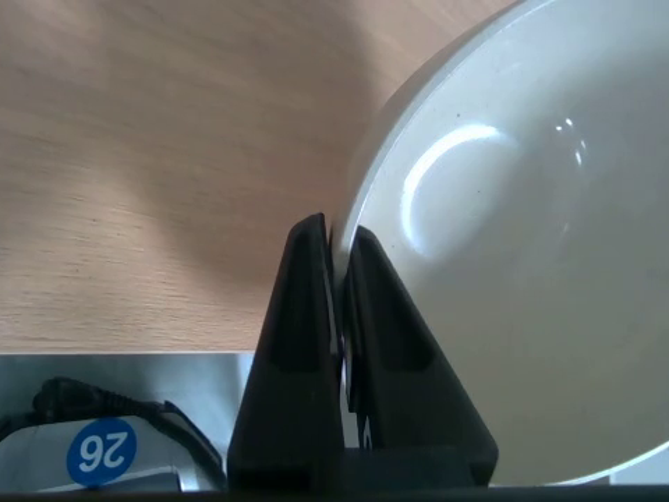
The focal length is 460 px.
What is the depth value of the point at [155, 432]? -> about 672mm
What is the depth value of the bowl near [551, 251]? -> about 208mm
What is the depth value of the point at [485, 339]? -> about 201mm
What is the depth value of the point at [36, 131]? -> about 120mm
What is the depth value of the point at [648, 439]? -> about 179mm
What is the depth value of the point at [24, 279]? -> about 114mm
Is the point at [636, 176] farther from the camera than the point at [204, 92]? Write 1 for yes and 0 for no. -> 1
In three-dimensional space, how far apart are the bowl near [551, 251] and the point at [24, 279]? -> about 202mm
